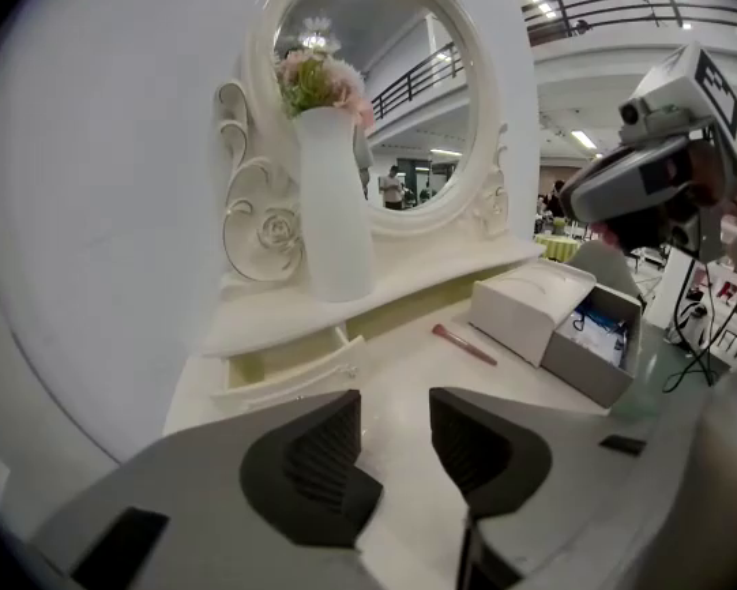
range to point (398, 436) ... 0.19m
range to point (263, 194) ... 0.27m
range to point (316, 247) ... 0.26m
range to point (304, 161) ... 0.22m
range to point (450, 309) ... 0.39m
